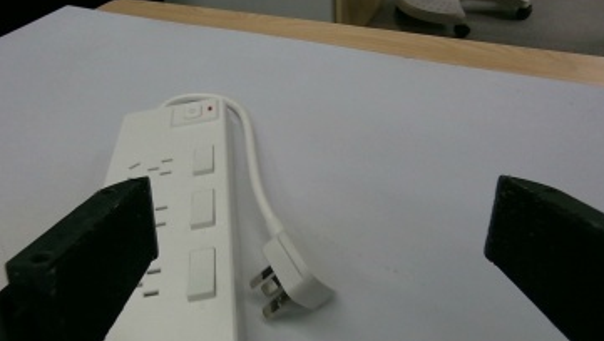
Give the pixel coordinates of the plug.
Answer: (x=290, y=276)
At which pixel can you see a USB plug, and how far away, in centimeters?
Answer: I don't see the USB plug anywhere in the frame.
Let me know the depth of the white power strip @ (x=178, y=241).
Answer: The camera is 20 cm from the white power strip @ (x=178, y=241).
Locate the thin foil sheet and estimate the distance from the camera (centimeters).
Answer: I'd need a view that shows the thin foil sheet, and this one doesn't.
